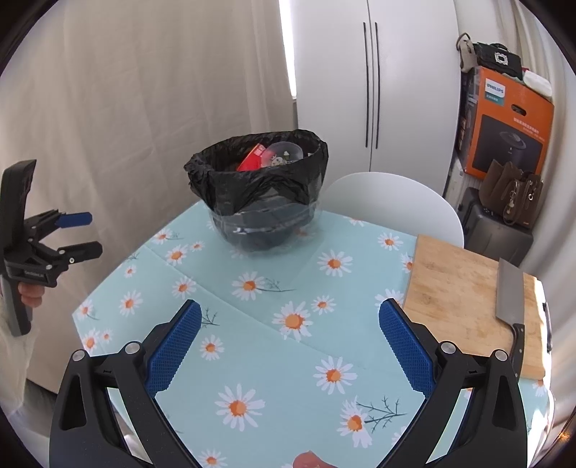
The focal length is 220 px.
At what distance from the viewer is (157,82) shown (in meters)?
0.52

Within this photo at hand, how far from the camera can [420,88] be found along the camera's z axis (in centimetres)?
80.8

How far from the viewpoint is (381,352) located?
263mm

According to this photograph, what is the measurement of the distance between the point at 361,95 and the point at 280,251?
43.81 inches

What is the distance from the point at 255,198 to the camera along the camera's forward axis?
315mm

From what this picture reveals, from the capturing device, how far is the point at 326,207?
56.5 centimetres

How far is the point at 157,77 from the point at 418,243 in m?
0.91

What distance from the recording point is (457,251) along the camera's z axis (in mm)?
357

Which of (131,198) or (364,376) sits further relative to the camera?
(131,198)

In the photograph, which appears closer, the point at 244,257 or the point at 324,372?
the point at 324,372

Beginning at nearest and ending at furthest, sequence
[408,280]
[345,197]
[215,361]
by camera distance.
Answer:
1. [215,361]
2. [408,280]
3. [345,197]

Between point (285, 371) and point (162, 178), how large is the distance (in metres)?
0.74

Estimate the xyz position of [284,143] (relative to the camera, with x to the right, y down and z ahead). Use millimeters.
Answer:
(-7, -214, 459)

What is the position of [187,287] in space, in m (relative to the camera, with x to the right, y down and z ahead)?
(-0.191, 0.091, 0.385)

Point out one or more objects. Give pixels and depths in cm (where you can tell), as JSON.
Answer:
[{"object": "cleaver", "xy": [509, 298]}, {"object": "bamboo cutting board", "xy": [464, 288], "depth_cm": 29.4}]

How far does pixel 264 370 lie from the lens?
0.26m

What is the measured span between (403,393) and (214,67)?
1.12 m

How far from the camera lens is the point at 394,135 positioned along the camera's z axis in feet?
3.51
